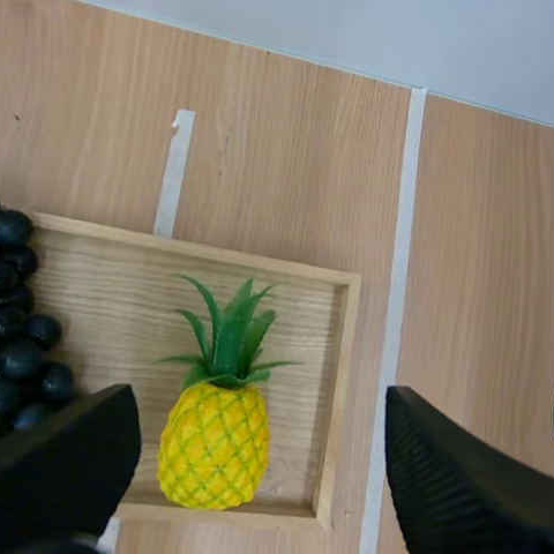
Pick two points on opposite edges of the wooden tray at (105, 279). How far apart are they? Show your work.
Physical span ~ 16.0 cm
Edges: (161, 519), (196, 245)
Span in the image = sqrt((196 - 161)**2 + (519 - 245)**2) = 276 px
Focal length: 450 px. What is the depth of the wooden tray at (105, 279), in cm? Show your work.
Depth = focal length * physical span / span in the image = 450 * 16.0 / 276 = 26.1 cm
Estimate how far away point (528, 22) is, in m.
0.26
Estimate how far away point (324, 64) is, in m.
0.33
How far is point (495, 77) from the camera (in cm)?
31.3
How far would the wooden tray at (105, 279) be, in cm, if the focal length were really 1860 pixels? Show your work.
Depth = focal length * physical span / span in the image = 1860 * 16.0 / 276 = 107.8 cm
